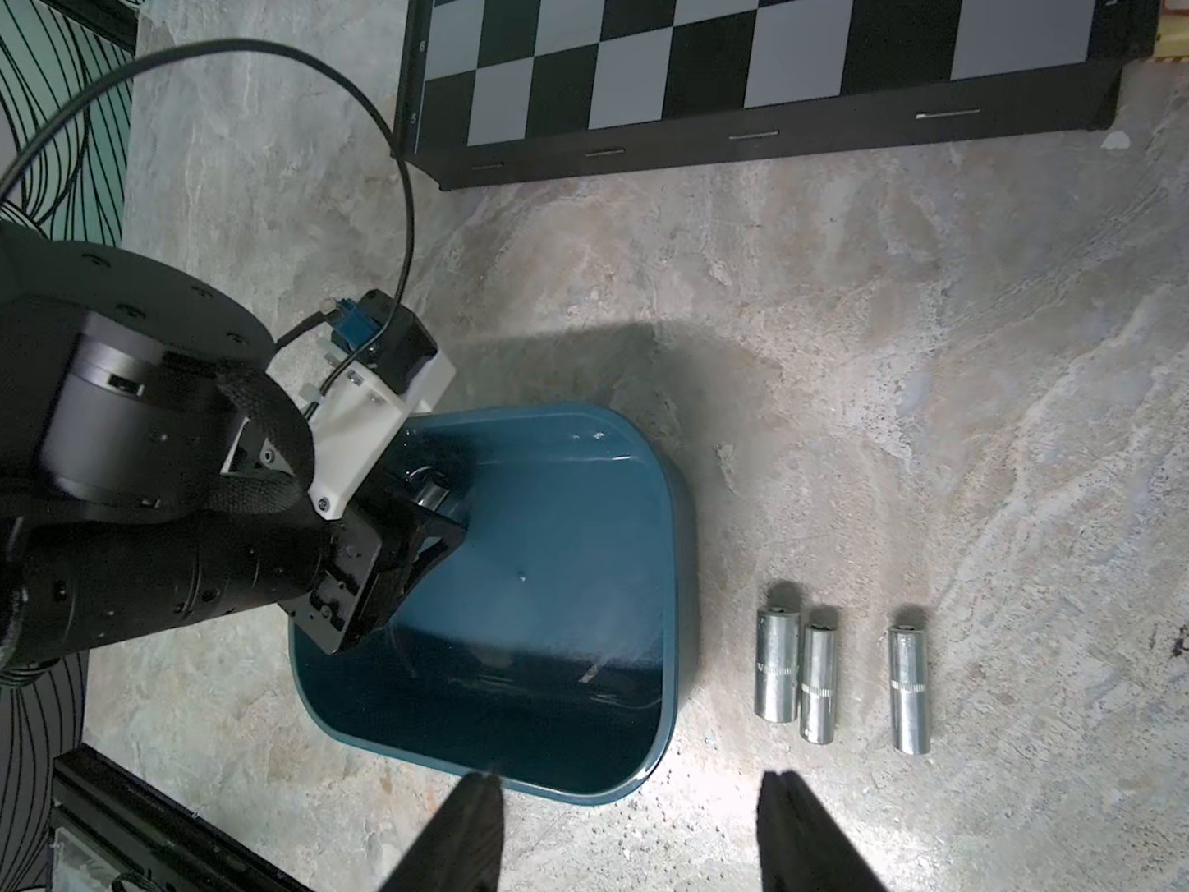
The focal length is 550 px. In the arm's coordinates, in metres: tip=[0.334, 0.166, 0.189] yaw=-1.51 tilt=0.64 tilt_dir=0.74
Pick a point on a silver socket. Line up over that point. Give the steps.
Silver socket: pixel (773, 624)
Where the gripper would land: (783, 616)
Error right in the image: about -0.004 m
Error up in the image: about -0.004 m
Image right, in the arm's axes = (cos(yaw), sin(yaw)) = (cos(-1.51), sin(-1.51)) = (0.061, -0.998)
Image up, in the arm's axes = (-sin(yaw), cos(yaw)) = (0.998, 0.061)
Move = error right * image right + error up * image up = -0.004 * (0.061, -0.998) + (-0.004) * (0.998, 0.061) = (-0.004, 0.004) m
Goal = tip + move = (0.334, 0.166) + (-0.004, 0.004) = (0.330, 0.170) m
Distance to move = sqrt((-0.004)^2 + 0.004^2) = 0.006 m
Lined up to begin with (within 0.02 m)? 0.006 < 0.02, so yes
